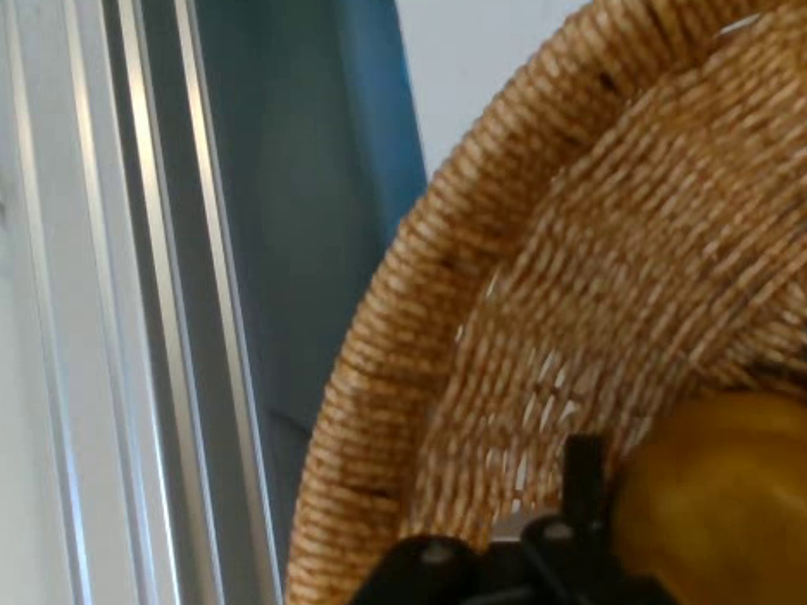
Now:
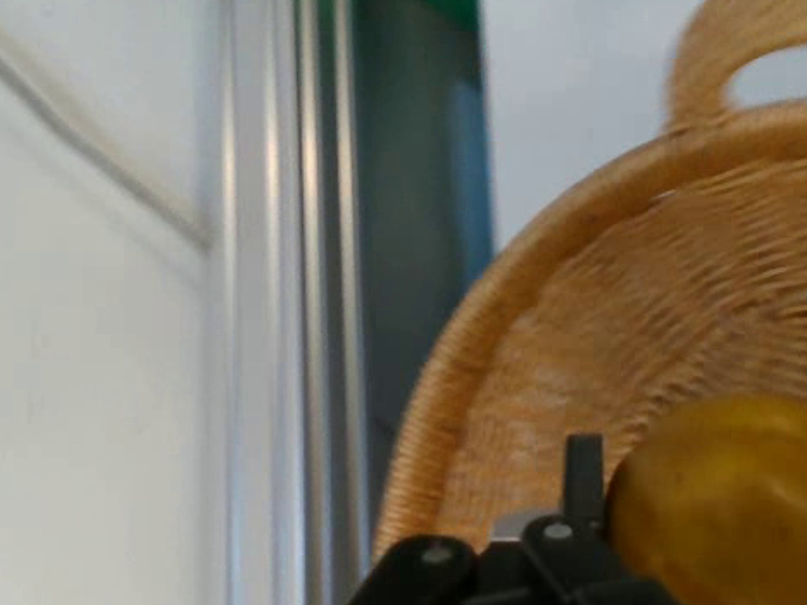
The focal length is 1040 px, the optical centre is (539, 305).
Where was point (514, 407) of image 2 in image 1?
[492, 432]
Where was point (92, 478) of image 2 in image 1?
out of view
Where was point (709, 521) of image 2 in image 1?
moved
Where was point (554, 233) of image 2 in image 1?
[545, 112]
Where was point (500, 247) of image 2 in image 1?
[432, 170]
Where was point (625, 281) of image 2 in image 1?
[667, 196]
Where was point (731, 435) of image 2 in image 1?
moved
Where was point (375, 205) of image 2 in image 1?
[245, 137]
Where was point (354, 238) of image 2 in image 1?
[217, 183]
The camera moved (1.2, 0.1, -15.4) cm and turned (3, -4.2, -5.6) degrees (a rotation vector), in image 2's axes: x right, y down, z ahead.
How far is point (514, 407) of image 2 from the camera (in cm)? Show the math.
Match in image 1: (492, 432)
Lens distortion: small
Corrected for the turn = (492, 432) rotated by (-3, 4.2, 5.6) degrees = (553, 486)
Shift in y = 486 - 407 = 79 px
Pixels from centre = 486 - 305 = 181 px
Depth = (focal length * move down - pixels from centre * move ahead) / shift = (1040 * 0.1 - 181 * (-15.4)) / 79 = (104 - (-2787.4)) / 79 = 2891.4 / 79 = 36.6 cm
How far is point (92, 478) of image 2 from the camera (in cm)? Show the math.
Match in image 1: out of view, so can't triangulate
Depth: about 49.7 cm
